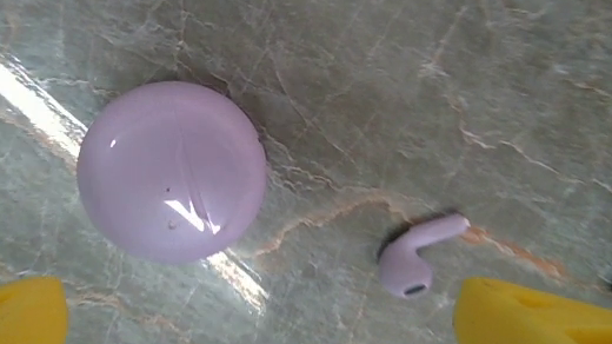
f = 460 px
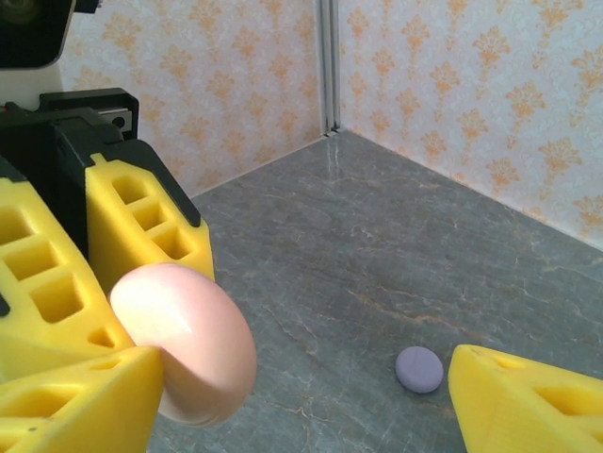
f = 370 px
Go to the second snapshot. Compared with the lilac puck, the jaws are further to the left in the image.
